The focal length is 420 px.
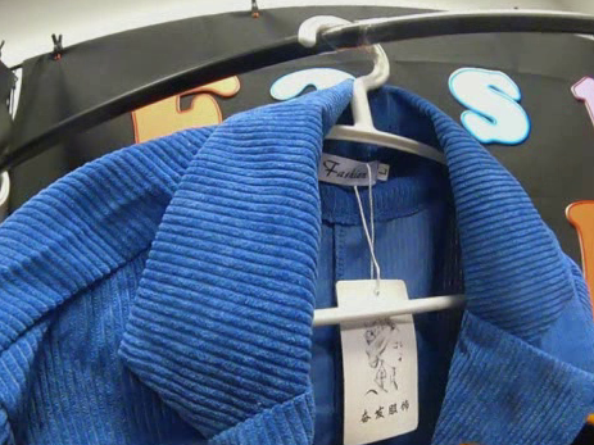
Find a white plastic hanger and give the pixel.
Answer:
(389,310)

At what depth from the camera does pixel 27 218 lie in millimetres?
118

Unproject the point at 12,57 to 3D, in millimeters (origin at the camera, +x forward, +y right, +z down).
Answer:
(944, -828, -638)

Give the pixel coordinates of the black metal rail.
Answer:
(536, 23)

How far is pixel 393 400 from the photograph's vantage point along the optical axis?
185 mm

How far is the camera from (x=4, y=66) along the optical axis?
0.87 meters

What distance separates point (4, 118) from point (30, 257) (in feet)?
3.41

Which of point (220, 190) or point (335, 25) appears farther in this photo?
point (335, 25)

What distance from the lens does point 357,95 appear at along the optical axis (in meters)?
0.21

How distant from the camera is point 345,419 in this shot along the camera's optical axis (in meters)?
0.17

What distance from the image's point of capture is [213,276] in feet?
0.40

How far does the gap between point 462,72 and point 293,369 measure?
98.5cm

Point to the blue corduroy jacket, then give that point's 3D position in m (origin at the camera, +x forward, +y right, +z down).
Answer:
[152,341], at (0.114, -0.044, 0.040)

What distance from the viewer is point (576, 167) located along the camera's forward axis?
79.9 cm

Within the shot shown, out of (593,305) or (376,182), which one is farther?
(593,305)

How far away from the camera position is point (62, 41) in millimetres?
996

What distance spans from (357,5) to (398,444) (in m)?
1.16

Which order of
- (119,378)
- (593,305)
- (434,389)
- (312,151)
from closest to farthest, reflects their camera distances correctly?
(119,378) < (312,151) < (434,389) < (593,305)

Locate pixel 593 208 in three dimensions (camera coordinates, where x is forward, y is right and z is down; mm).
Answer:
(766, 681, -76)

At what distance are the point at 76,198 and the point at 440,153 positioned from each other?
181mm
